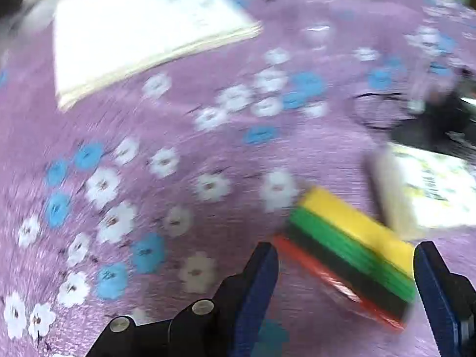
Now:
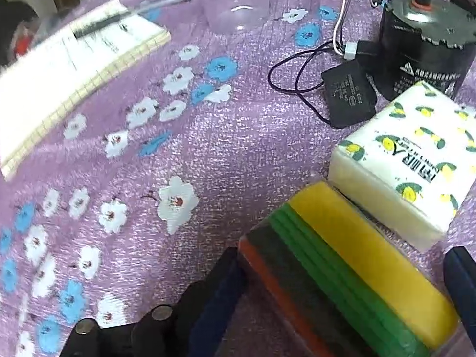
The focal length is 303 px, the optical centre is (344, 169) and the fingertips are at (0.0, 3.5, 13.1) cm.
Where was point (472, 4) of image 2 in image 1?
out of view
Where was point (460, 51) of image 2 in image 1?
out of view
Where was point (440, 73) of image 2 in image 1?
[471, 143]
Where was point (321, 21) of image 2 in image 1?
[392, 70]
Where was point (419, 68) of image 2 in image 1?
[459, 136]
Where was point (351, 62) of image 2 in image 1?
[420, 120]
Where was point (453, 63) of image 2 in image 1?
out of view
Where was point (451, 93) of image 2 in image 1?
[472, 158]
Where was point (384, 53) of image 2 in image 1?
[440, 118]
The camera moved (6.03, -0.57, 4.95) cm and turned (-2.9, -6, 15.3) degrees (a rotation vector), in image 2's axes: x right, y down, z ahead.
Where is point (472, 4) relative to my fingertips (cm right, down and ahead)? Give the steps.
In image 1: out of view, so can't triangulate
Depth by eye ≈ 15.2 cm
Right of the camera ≈ 7.8 cm
Down from the camera ≈ -10.1 cm
From the fingertips = (right, down, depth) - fingertips = (7.8, -10.1, 15.2) - (0.0, 3.5, 13.1) = (7.8, -13.6, 2.1) cm
Is that point where the fingertips would close? no
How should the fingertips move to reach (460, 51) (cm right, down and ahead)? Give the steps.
In image 1: out of view, so can't triangulate
Depth by eye ≈ 13.6 cm
Right of the camera ≈ 5.8 cm
Down from the camera ≈ -6.0 cm
From the fingertips = (right, down, depth) - fingertips = (5.8, -6.0, 13.6) - (0.0, 3.5, 13.1) = (5.8, -9.5, 0.5) cm
Is that point where the fingertips would close? no
